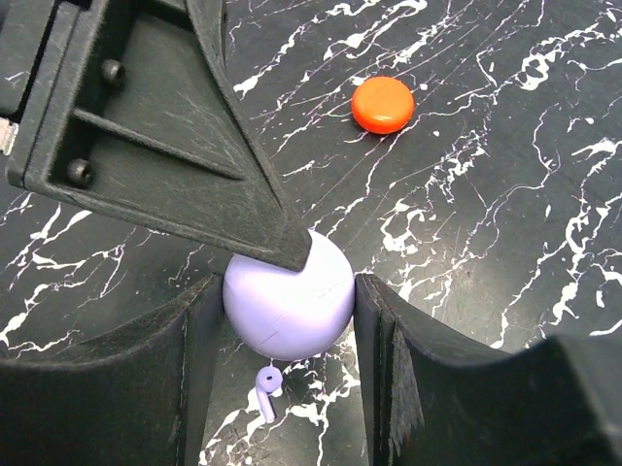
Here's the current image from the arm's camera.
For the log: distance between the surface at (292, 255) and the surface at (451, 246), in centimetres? 18.1 centimetres
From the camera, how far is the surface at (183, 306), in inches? 4.0 inches
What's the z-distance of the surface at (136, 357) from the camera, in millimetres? 68 millimetres
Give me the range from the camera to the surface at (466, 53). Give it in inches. 13.4 inches
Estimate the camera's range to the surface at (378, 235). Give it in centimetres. 28.0 centimetres
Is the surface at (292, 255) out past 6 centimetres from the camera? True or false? true
